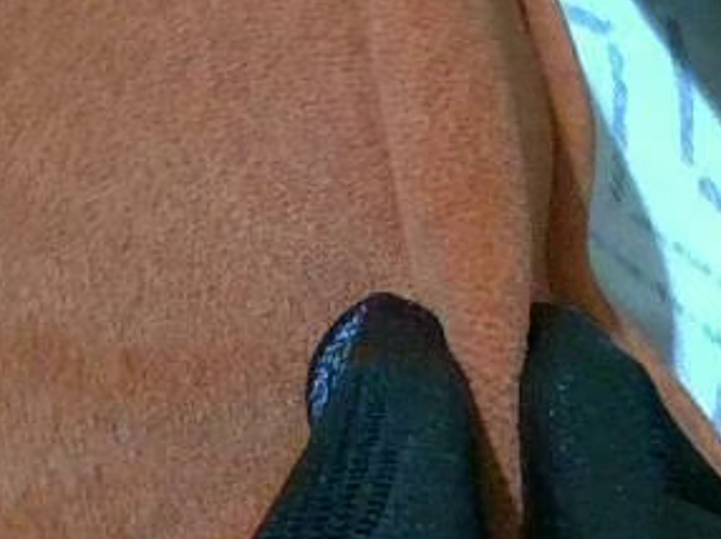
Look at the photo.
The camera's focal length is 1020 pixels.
> The surface at (71, 139) — depth (mm)?
115
> how far away is the surface at (228, 321) from the surface at (71, 139)
In mm, please.
28
> Given 200 millimetres, is the surface at (306, 86) nearer the camera than that? Yes or no?
Yes.
> What distance separates the surface at (402, 321) from the camera (mm)?
86
> Estimate the distance from the camera to the surface at (260, 431). In mm, please.
103
> What is the depth value of the surface at (354, 16) (mm)?
111
> What distance is the surface at (56, 457) from the camera at (mm)?
105
